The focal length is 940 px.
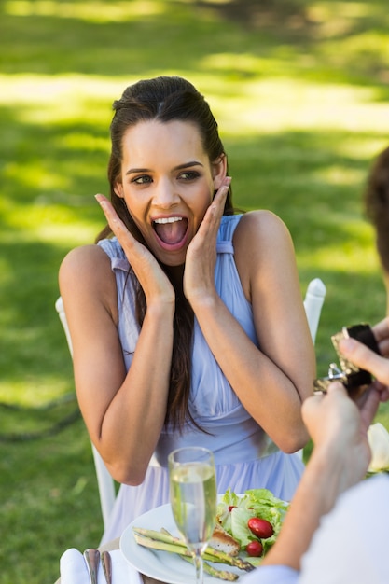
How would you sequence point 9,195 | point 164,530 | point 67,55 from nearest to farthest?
point 164,530
point 9,195
point 67,55

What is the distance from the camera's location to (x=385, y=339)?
210 cm

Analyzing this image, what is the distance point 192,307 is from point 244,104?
9.97 meters

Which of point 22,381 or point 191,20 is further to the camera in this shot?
point 191,20

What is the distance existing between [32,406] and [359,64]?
10.2m

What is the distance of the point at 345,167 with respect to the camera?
33.0 feet

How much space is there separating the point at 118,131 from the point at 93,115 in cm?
889

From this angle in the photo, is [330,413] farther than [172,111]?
No

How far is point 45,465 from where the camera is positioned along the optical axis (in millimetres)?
5312

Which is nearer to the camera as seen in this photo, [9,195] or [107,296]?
[107,296]

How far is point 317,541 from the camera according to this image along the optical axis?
1.62 meters

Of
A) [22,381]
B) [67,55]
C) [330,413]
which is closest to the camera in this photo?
[330,413]

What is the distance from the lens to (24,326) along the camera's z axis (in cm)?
710

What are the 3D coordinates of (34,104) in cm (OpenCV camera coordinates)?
(-218, -254, 1273)

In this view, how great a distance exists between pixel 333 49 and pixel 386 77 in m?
2.04

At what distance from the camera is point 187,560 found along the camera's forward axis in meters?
2.24

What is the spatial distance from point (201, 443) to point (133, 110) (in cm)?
113

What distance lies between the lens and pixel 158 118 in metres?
3.06

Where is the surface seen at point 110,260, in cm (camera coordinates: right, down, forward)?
(-29, -11, 326)

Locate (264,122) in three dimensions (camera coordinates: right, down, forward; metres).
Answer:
(0.89, -2.16, 11.96)

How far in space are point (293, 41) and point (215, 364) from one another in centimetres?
1422

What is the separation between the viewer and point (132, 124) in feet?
10.2

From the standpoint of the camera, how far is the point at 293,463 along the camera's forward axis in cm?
339
